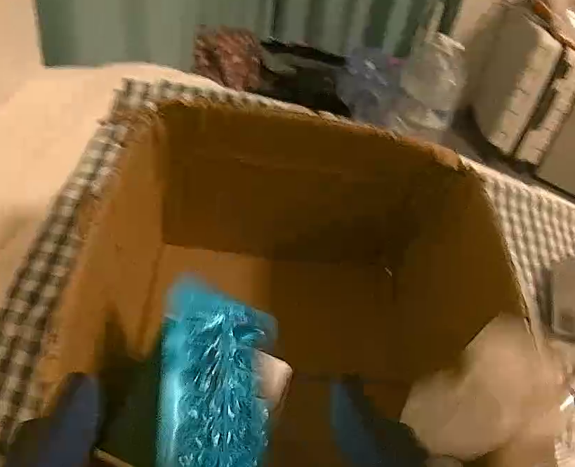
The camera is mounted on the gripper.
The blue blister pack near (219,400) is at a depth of 176 millimeters.
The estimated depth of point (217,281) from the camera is 332 millimeters.
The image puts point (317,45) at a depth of 1990 millimeters.
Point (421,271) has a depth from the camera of 319 millimeters.
